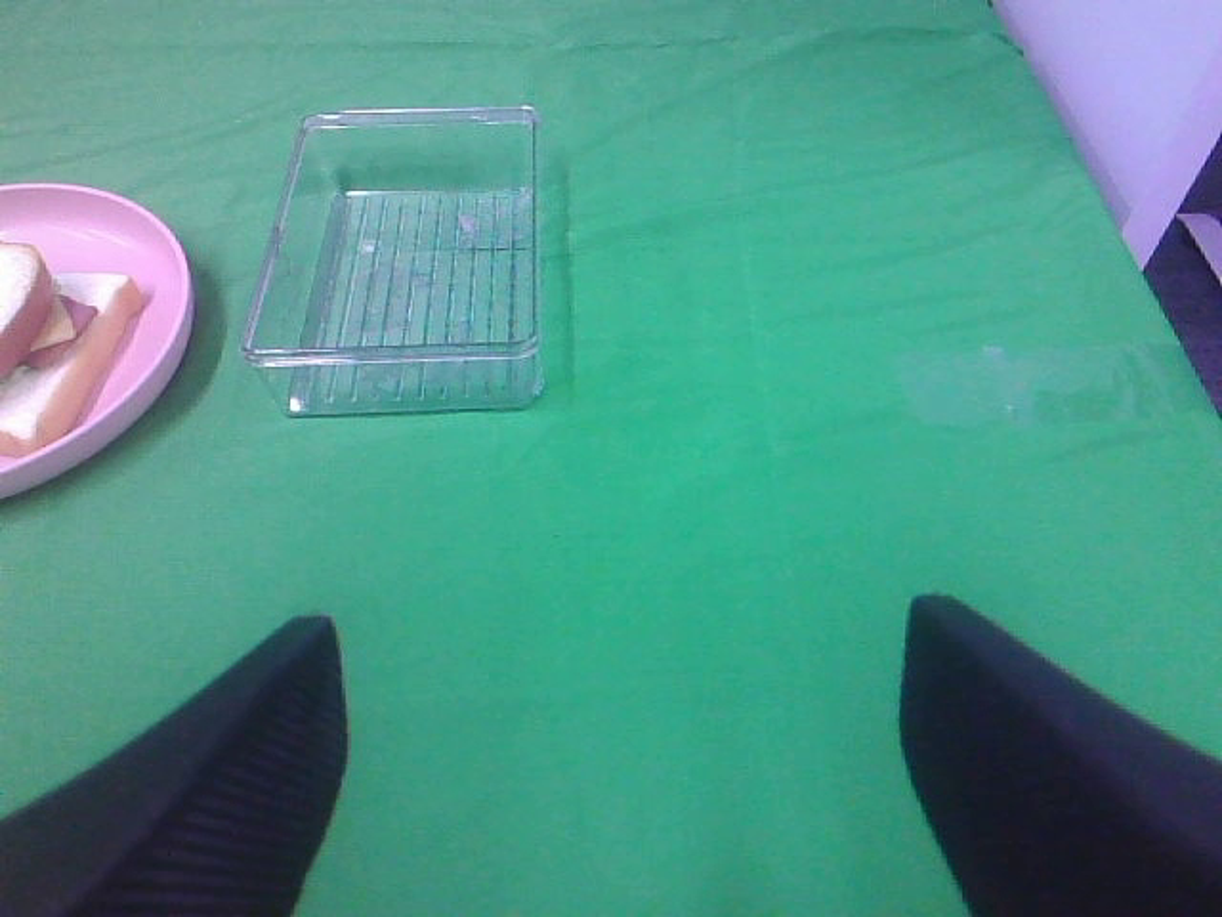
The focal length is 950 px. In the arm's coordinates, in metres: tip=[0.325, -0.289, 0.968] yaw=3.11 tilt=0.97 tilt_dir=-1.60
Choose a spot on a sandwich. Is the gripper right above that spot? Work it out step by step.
Sandwich: pixel (48, 352)
Going straight down, the gripper lands: below the picture
Offset right in the picture ≈ -0.254 m
Offset up in the picture ≈ 0.239 m
Picture right, in the arm's axes = (cos(yaw), sin(yaw)) = (cos(3.11), sin(3.11)) = (-1.000, 0.032)
Picture up, in the arm's axes = (-sin(yaw), cos(yaw)) = (-0.032, -1.000)
Move = offset right × picture right + offset up × picture up = -0.254 × (-1.000, 0.032) + 0.239 × (-0.032, -1.000) = (0.246, -0.247) m
Target = tip + move = (0.325, -0.289) + (0.246, -0.247) = (0.571, -0.536) m
Distance to move = √(0.246² + (-0.247)²) = 0.349 m
Lined up (within 0.02 m)? 0.349 ≥ 0.02, so no
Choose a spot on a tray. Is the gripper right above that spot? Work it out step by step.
Tray: pixel (405, 258)
Going straight down, the gripper lands: below the picture
Offset right in the picture ≈ -0.108 m
Offset up in the picture ≈ 0.337 m
Picture right, in the arm's axes = (cos(yaw), sin(yaw)) = (cos(3.11), sin(3.11)) = (-1.000, 0.032)
Picture up, in the arm's axes = (-sin(yaw), cos(yaw)) = (-0.032, -1.000)
Move = offset right × picture right + offset up × picture up = -0.108 × (-1.000, 0.032) + 0.337 × (-0.032, -1.000) = (0.097, -0.340) m
Target = tip + move = (0.325, -0.289) + (0.097, -0.340) = (0.422, -0.629) m
Distance to move = √(0.097² + (-0.340)²) = 0.354 m
Lined up (within 0.02 m)? 0.354 ≥ 0.02, so no
